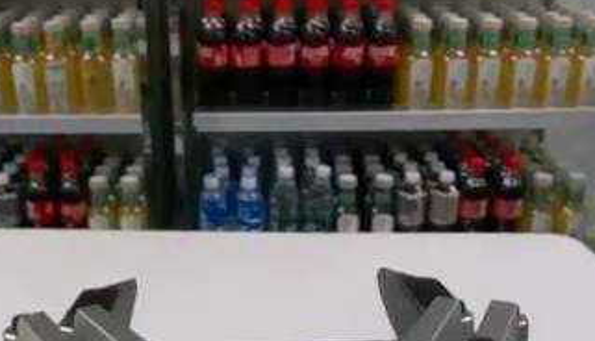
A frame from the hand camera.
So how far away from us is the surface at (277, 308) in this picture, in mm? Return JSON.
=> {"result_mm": 488}
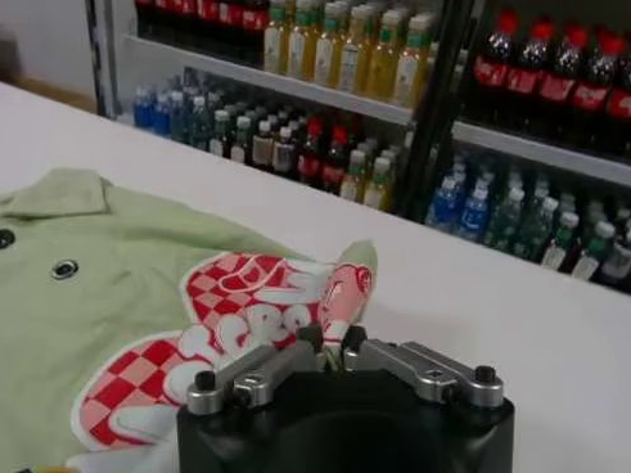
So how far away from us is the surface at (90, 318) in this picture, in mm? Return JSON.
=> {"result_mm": 253}
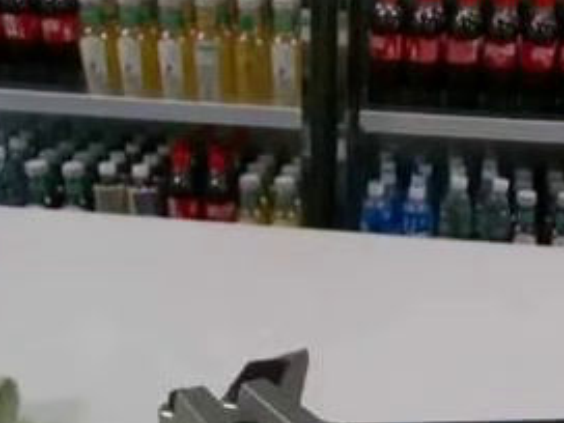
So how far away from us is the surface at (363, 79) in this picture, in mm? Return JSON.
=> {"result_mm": 1300}
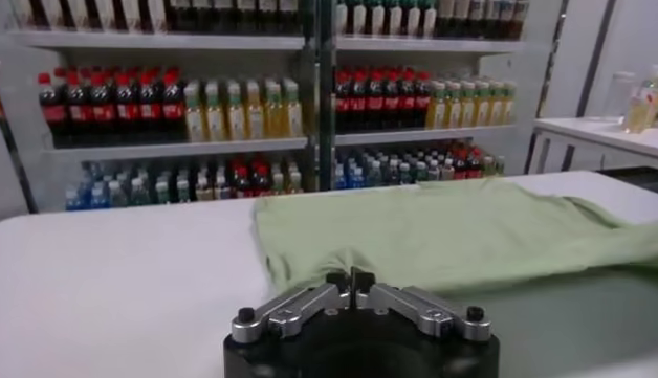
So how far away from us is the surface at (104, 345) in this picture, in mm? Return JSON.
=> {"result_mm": 324}
